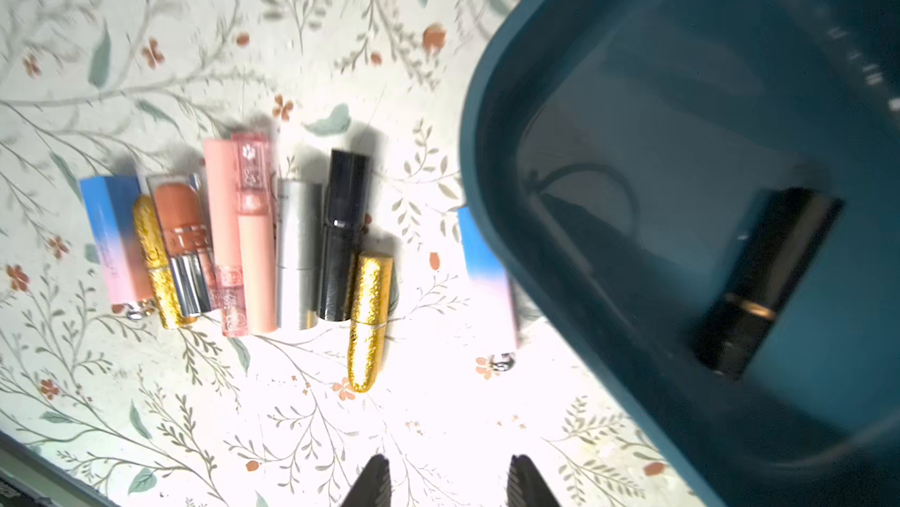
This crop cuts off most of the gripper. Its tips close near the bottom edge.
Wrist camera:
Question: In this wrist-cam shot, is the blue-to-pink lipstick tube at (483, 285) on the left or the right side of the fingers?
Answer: right

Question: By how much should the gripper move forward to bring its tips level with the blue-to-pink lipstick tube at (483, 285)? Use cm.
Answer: 8.9 cm

